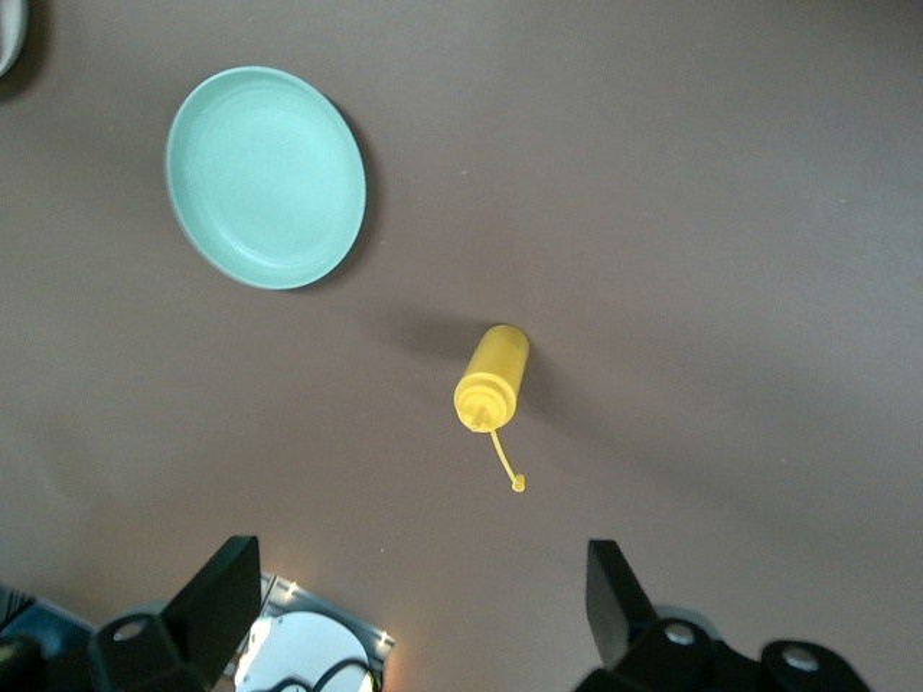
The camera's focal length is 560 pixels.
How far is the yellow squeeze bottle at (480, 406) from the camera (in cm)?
42.2
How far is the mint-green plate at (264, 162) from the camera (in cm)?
49.0
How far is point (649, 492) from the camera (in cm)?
57.2
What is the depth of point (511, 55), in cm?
46.2
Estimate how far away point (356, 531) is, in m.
0.666
